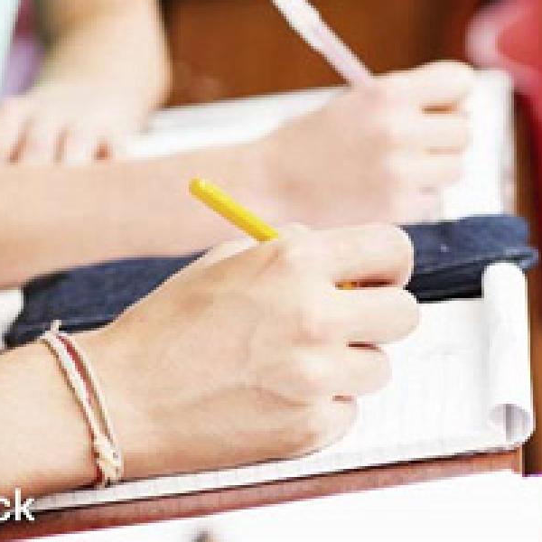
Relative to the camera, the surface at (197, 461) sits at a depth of 880 millimetres.
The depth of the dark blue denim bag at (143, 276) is 993 millimetres.
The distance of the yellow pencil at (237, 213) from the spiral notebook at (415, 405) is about 94 millimetres.
